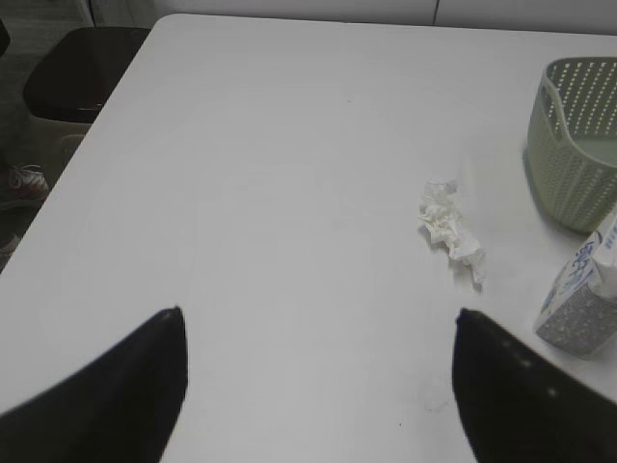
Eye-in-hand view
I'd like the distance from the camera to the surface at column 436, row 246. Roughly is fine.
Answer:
Roughly 0.42 metres
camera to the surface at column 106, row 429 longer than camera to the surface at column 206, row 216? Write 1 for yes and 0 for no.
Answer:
0
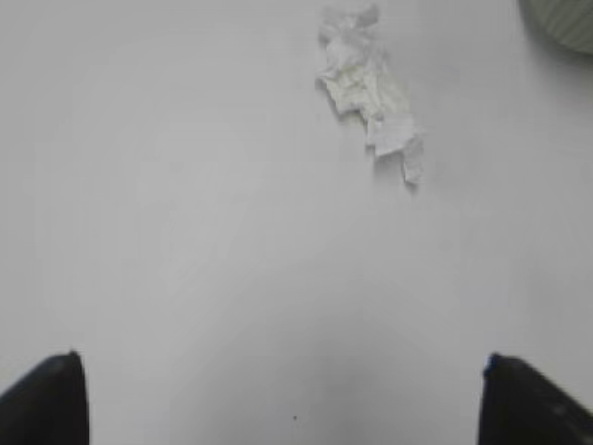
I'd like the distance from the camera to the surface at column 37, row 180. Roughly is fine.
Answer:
Roughly 0.37 metres
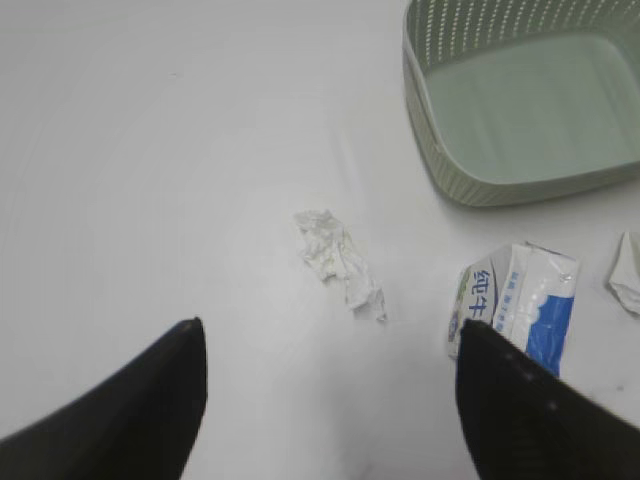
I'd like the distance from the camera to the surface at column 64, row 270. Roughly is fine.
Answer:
Roughly 0.38 metres
